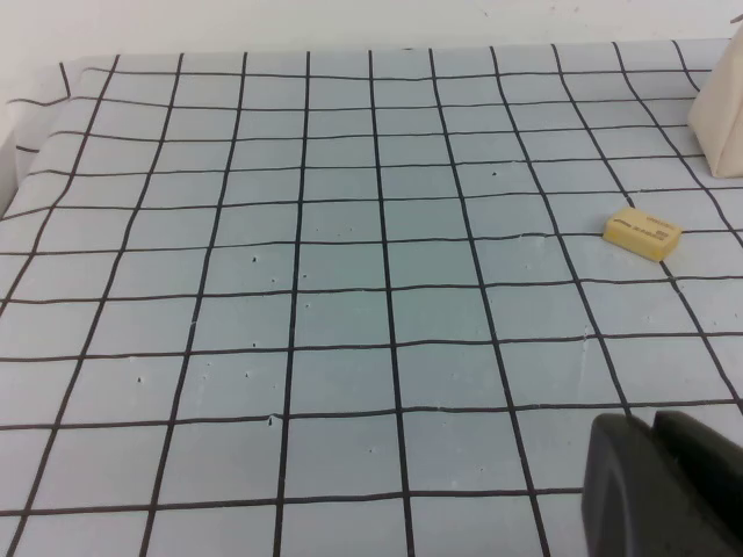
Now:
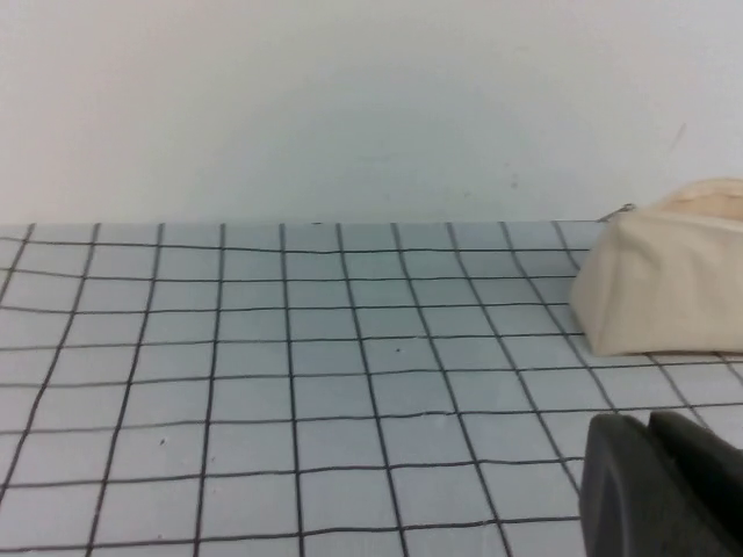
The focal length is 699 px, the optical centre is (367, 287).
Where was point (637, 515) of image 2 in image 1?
on the gripper
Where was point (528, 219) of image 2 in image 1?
[644, 38]
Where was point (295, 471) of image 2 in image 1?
[386, 289]
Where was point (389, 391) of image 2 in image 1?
[484, 215]
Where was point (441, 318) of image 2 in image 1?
[542, 142]
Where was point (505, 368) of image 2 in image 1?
[612, 190]
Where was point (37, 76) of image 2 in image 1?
out of view
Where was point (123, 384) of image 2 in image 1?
[213, 208]
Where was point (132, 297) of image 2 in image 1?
[219, 126]
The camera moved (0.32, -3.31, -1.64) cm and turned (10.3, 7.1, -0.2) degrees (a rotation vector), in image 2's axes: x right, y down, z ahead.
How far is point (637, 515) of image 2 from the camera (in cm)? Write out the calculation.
In image 1: it moves with the camera, so can't triangulate
Depth by eye ≈ 8.1 cm
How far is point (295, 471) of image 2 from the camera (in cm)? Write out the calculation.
In image 1: (386, 289)
Lens distortion: small
With the camera's turn undone = (386, 289) rotated by (-10.3, -7.1, 0.2) degrees = (298, 416)
Parallax in y = 416 - 471 = -55 px
Pixels from centre = 416 - 287 = 129 px
Depth = (focal length × move down - pixels from centre × move ahead) / parallax = (699 × (-3.31) - 129 × (-1.64)) / (-55) = (-2313.69 - (-211.56)) / (-55) = -2102.13 / (-55) = 38.2 cm
